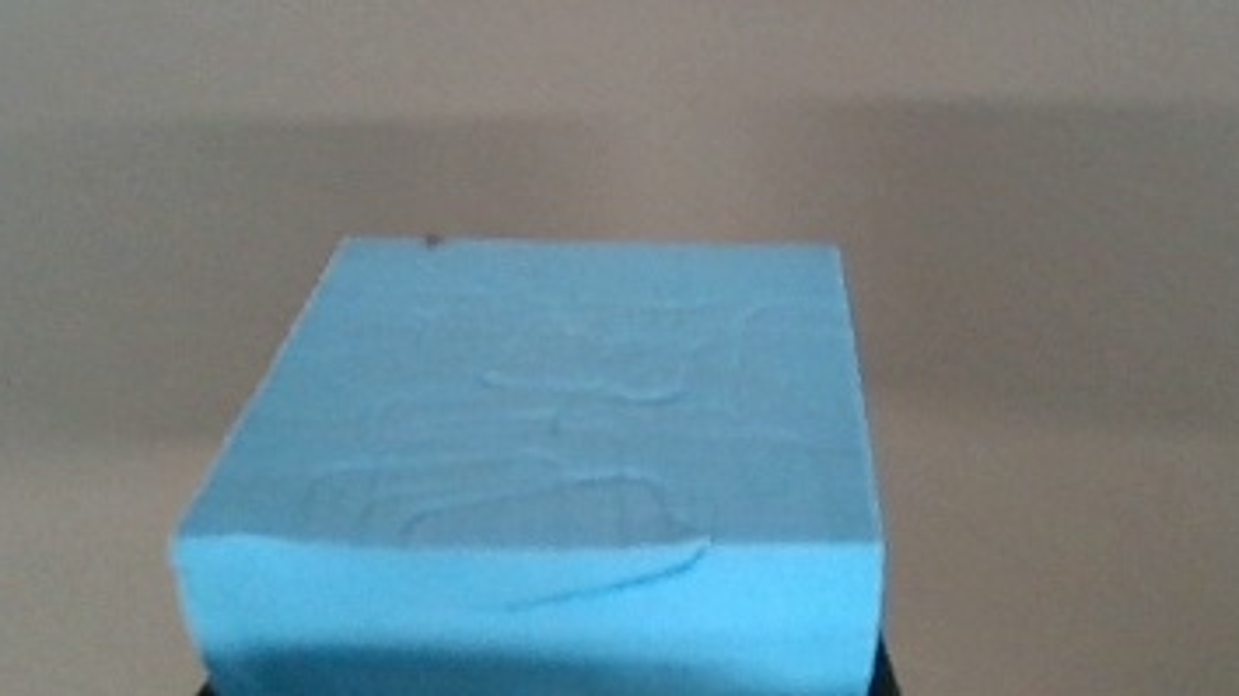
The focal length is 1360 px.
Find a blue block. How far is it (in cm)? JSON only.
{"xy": [526, 547], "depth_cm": 11.9}
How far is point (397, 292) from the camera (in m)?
0.157
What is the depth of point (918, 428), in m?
0.270
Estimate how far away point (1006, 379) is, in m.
0.265
